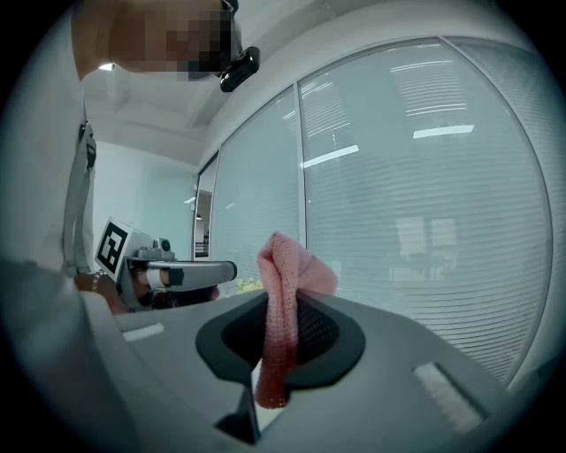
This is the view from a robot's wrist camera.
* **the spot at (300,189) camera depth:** 60.6 centimetres
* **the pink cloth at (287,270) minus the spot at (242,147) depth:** -95.3 centimetres
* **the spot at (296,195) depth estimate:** 62.5 centimetres
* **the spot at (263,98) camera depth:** 92.4 centimetres
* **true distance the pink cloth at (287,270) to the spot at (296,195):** 57.2 centimetres
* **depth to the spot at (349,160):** 47.3 centimetres
